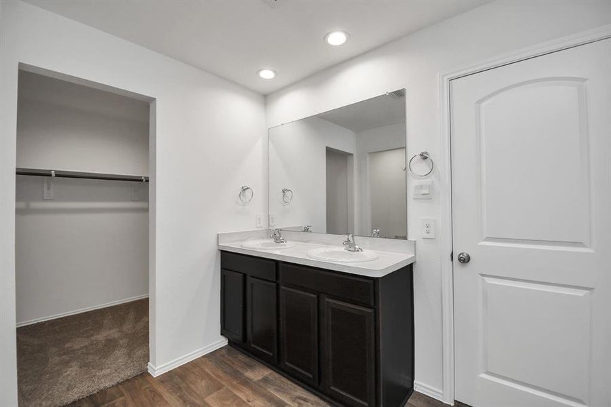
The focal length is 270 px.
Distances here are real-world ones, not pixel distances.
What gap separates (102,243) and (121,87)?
7.43 feet

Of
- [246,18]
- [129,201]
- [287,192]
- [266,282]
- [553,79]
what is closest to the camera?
[553,79]

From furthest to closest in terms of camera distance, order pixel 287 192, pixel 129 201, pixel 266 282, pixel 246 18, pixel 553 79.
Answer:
pixel 129 201
pixel 287 192
pixel 266 282
pixel 246 18
pixel 553 79

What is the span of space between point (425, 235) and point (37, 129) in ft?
13.1

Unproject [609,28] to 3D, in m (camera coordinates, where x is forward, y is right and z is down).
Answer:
(1.33, 1.47, -0.85)

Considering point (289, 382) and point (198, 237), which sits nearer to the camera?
point (289, 382)

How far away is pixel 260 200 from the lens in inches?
116

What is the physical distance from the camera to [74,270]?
125 inches

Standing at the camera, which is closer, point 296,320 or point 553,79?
point 553,79

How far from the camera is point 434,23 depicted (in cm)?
183

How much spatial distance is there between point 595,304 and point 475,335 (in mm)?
590

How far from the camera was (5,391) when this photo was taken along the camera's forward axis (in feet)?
4.82

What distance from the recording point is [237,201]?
2703mm

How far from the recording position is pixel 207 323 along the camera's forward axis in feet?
8.04

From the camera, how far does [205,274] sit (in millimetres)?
2447

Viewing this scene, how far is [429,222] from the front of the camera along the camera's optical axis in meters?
1.83

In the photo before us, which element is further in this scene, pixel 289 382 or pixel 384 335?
pixel 289 382

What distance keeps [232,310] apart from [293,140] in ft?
5.55

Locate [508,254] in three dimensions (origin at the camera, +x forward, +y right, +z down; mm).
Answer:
(1586, 1169, 291)

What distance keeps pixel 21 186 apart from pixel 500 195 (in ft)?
14.1

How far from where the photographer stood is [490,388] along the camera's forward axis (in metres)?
1.62

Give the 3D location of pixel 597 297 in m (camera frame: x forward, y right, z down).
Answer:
(1.36, 1.44, 0.47)

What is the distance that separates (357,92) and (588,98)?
136cm
